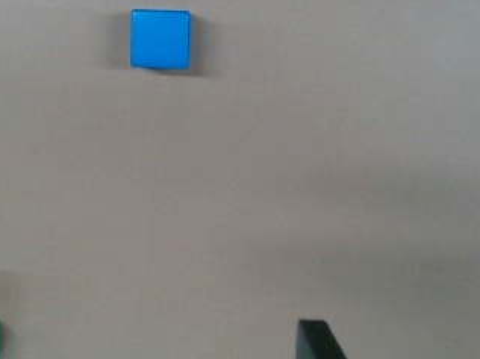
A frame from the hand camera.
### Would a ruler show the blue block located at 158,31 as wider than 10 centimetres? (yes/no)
No.

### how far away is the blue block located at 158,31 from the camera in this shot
That's 501 millimetres.

